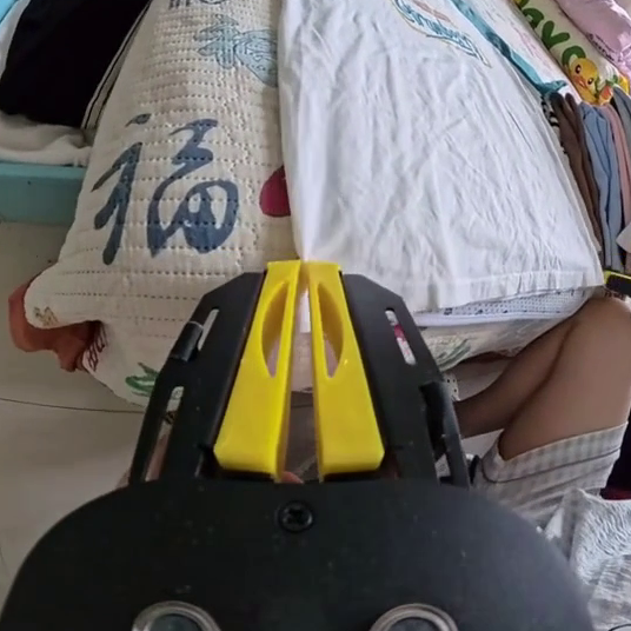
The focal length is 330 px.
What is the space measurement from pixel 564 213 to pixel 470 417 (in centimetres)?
49.7

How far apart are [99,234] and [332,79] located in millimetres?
264

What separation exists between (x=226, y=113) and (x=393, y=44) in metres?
0.30

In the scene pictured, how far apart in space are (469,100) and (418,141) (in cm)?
19.8

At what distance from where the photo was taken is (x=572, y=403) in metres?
0.51

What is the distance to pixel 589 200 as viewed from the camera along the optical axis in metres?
0.58

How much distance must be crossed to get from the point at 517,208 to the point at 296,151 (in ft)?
1.07

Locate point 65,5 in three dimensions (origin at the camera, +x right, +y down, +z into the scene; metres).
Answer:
(-0.527, -0.611, 0.348)

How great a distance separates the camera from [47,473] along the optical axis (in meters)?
0.56

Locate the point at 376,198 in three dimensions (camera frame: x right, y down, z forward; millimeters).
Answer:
(53, -99, 269)

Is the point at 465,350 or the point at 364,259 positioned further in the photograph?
the point at 465,350

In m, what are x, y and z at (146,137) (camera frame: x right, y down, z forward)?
(-0.135, -0.137, 0.214)

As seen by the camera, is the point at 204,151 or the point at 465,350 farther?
the point at 465,350

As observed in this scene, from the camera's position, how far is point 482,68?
0.46m

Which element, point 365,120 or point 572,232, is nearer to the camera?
point 365,120

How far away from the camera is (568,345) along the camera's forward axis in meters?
0.56

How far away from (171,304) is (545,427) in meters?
0.66

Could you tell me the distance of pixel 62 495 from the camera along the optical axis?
0.57 metres

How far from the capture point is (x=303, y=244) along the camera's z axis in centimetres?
22.8

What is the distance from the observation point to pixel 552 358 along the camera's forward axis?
594 millimetres

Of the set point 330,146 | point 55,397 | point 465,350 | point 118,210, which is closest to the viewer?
point 118,210

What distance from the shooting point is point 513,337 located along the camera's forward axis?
533 millimetres

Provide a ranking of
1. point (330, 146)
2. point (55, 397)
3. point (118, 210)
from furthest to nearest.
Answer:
point (55, 397)
point (330, 146)
point (118, 210)
